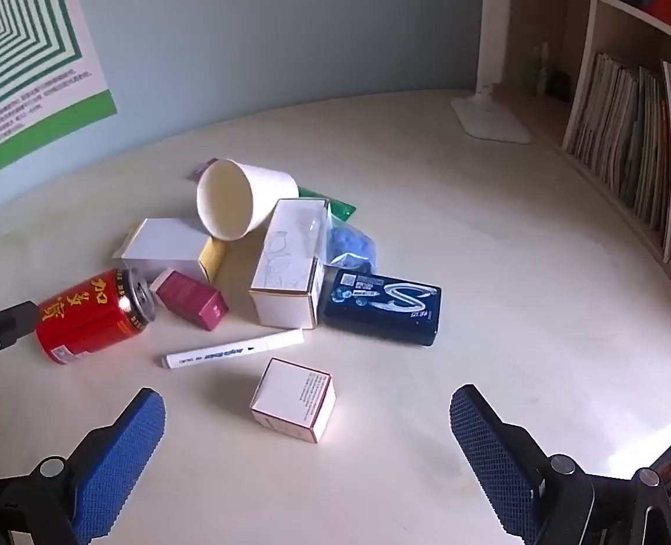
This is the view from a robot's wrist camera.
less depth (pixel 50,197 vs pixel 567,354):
pixel 567,354
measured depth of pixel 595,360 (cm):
25.4
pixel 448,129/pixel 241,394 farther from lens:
pixel 448,129
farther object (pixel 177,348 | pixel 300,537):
pixel 177,348
